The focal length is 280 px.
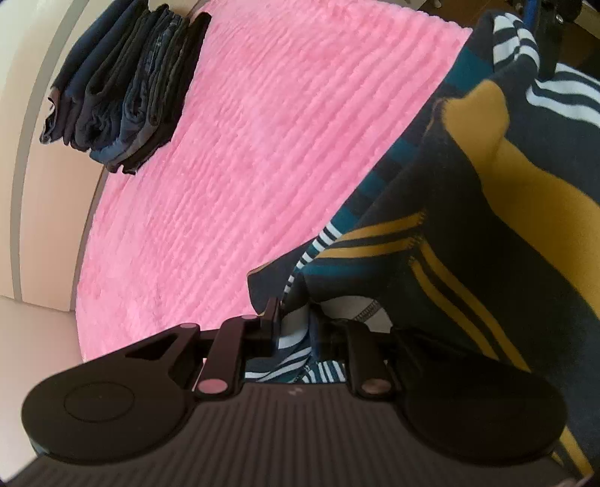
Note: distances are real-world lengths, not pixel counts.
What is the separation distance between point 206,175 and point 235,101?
9.0 cm

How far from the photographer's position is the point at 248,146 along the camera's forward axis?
0.253 m

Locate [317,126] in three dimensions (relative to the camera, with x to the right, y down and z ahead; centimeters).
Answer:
(1.2, -9.6, 20.3)

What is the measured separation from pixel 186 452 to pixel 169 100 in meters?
0.472

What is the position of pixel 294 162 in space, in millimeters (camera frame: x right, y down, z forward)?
(-6, -70, 216)

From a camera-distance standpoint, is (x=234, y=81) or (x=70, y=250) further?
(x=70, y=250)

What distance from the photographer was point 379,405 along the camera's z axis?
0.057 metres

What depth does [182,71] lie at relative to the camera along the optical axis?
0.368 meters

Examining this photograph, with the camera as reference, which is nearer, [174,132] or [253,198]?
[253,198]

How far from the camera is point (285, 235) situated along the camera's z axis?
0.214 meters

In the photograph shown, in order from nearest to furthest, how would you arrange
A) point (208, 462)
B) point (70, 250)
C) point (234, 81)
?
point (208, 462) → point (234, 81) → point (70, 250)

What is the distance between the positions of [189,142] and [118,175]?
1.366 ft

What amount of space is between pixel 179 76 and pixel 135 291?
1.224 feet

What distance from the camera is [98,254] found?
0.672 metres

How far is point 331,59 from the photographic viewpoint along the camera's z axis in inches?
7.90

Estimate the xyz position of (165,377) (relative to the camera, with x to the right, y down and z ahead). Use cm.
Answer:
(-3.6, 3.4, 6.3)

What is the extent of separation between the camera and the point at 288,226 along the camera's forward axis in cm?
21.3

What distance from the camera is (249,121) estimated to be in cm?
25.8

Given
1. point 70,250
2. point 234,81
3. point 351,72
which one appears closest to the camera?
point 351,72

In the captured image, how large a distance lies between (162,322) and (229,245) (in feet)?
0.591

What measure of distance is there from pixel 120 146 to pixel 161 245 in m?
0.247

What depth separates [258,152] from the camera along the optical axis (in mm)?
243

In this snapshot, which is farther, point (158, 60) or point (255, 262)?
point (158, 60)
